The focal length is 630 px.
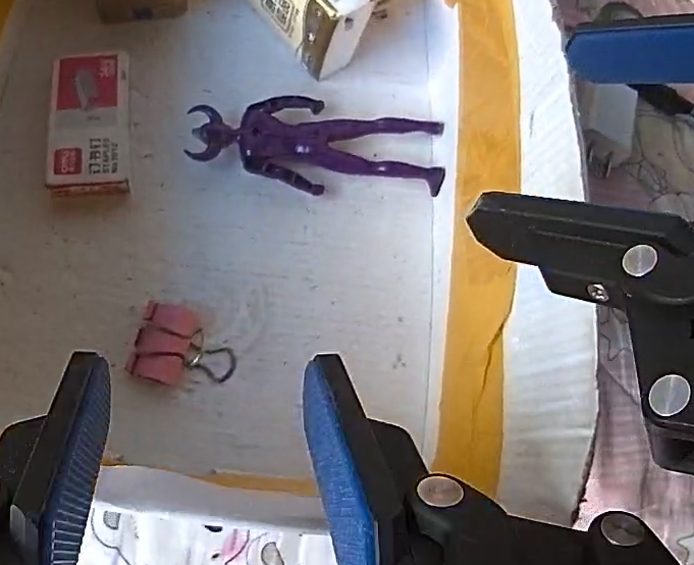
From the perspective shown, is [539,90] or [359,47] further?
[359,47]

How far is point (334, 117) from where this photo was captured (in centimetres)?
29.9

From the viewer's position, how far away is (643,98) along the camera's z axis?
0.344m

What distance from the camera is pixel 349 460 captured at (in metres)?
0.093

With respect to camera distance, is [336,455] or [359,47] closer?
[336,455]

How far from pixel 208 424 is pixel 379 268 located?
0.103 metres

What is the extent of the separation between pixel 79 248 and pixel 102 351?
0.048 meters

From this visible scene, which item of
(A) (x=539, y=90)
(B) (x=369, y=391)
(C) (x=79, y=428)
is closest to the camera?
(C) (x=79, y=428)

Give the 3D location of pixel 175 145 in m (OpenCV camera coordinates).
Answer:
(-0.079, -0.064, 0.280)

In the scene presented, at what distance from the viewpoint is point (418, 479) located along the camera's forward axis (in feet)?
0.294

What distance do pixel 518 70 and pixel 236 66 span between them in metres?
0.143

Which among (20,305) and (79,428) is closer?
(79,428)

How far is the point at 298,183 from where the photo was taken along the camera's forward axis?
28.5 centimetres

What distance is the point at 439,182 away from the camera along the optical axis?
30.1 cm

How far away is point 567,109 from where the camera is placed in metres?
0.188

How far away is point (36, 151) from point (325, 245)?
14.4 centimetres

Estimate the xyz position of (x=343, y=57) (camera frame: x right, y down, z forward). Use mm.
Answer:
(1, -110, 296)

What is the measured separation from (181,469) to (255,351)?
2.38 inches

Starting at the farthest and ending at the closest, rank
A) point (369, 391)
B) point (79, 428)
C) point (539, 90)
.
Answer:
1. point (369, 391)
2. point (539, 90)
3. point (79, 428)

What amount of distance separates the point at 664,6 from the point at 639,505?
0.319m

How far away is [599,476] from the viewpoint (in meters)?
0.292

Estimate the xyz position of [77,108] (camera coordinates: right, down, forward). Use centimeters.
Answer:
(-12.3, -8.1, 26.4)

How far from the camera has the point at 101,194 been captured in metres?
0.267
